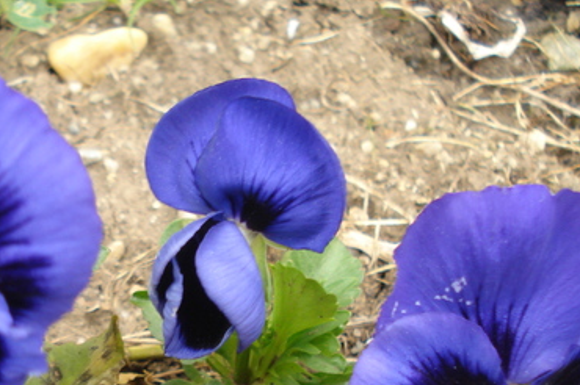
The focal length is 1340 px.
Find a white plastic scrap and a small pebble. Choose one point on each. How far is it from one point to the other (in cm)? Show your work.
White plastic scrap: pixel (478, 46), depth ≈ 35.5 cm
Small pebble: pixel (96, 53), depth ≈ 33.4 cm
Difference in the image plane ≈ 10.1 cm
Depth difference = 35.5 − 33.4 = 2.1 cm
Total distance = √(difference in the image plane² + depth difference²) = √(10.1² + 2.1²) = 10.3 cm
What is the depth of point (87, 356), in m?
0.26
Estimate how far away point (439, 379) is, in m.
0.20
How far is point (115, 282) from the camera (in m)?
0.30
